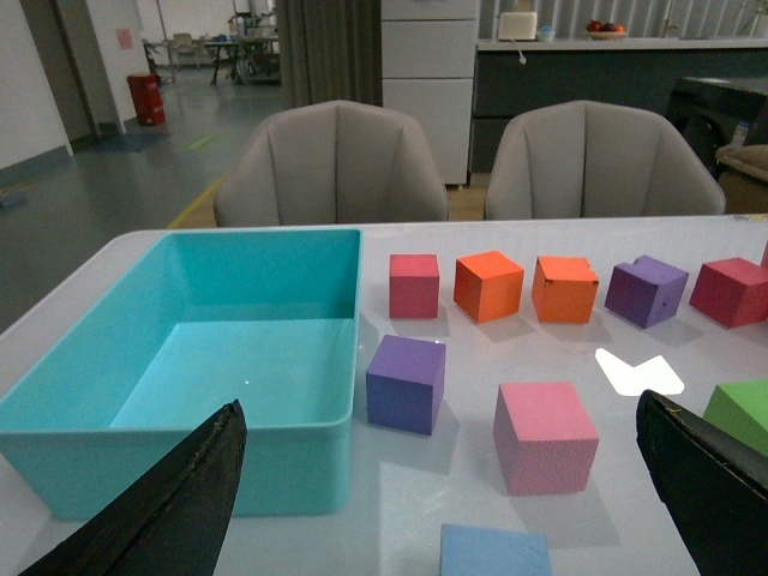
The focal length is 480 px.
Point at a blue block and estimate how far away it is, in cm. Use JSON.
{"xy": [471, 551], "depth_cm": 26.6}
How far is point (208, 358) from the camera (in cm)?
52.2
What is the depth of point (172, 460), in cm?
7.9
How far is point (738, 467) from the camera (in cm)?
7.5
